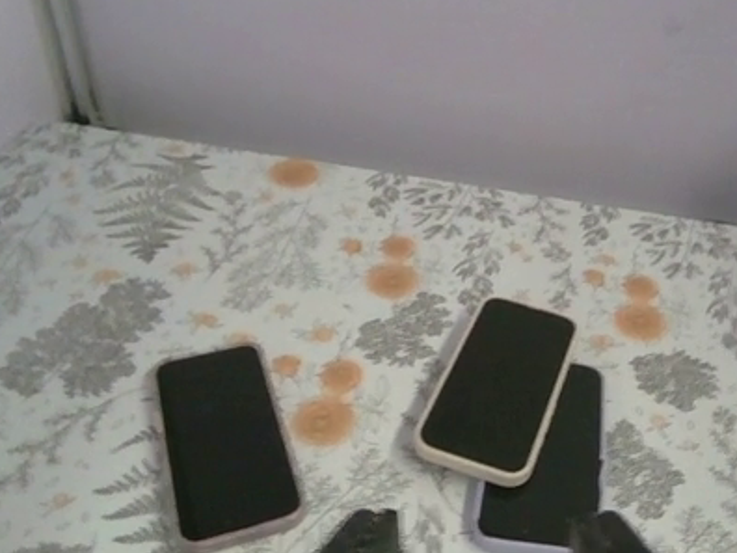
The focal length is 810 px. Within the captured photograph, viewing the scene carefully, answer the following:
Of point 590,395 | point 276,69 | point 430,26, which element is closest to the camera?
point 590,395

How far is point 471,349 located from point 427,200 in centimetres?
20.9

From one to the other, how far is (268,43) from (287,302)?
28.3cm

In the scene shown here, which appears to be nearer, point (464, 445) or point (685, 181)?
point (464, 445)

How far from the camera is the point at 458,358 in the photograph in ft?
1.792

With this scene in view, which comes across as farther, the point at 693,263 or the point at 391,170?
the point at 391,170

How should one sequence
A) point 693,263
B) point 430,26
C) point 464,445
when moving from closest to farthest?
point 464,445 < point 693,263 < point 430,26

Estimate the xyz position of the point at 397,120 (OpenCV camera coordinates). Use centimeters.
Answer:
(3.0, -15.2, 78.7)

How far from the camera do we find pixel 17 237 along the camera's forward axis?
69.2 centimetres

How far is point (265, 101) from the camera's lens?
81.6cm

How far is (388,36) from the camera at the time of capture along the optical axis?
737 mm

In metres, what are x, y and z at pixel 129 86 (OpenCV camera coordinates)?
(-0.238, -0.192, 0.847)

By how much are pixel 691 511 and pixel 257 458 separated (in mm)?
268

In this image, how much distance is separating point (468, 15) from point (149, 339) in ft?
1.252

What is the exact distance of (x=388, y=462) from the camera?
20.18 inches

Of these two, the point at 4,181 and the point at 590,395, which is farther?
the point at 4,181

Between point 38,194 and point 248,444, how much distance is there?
353 millimetres

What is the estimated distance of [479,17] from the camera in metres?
0.702

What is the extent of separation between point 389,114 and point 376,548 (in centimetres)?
72.9

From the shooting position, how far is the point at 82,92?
0.859 meters

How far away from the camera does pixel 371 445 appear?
0.523m

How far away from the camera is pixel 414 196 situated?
2.388 ft

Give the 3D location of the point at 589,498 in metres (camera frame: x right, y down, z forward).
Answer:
(0.133, 0.133, 0.472)
